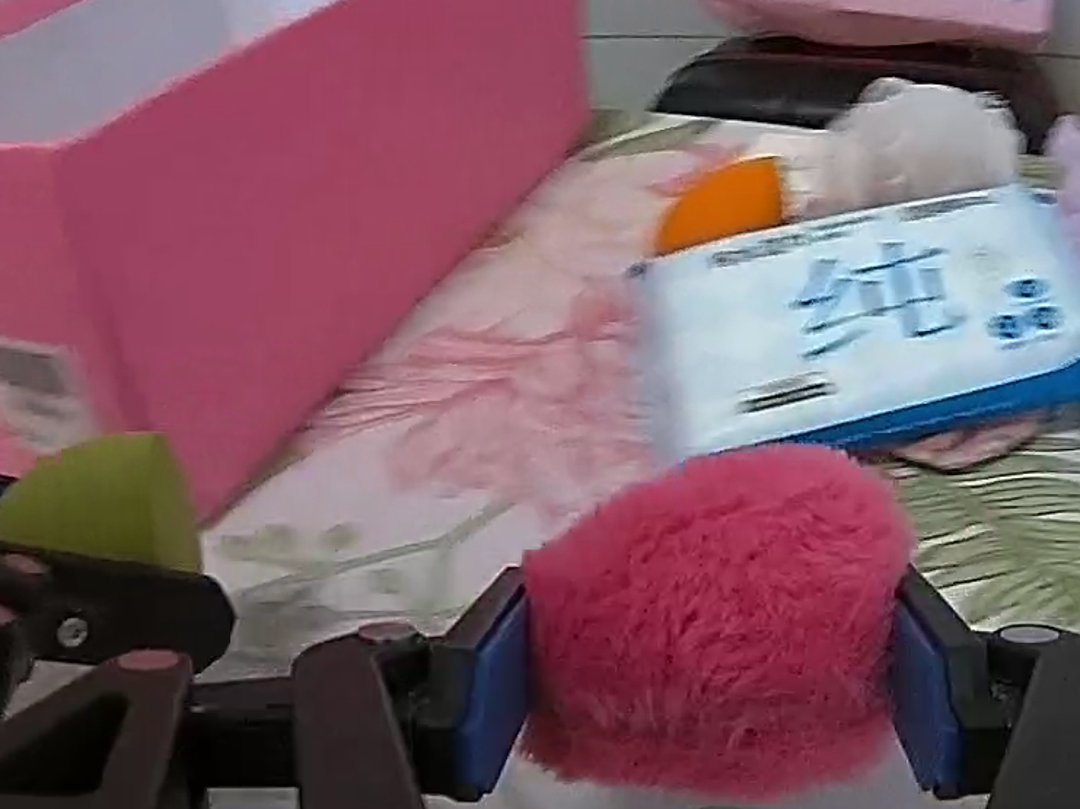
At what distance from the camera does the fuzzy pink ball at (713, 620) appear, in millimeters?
126 mm
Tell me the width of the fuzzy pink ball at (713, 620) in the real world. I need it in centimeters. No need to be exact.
4 cm
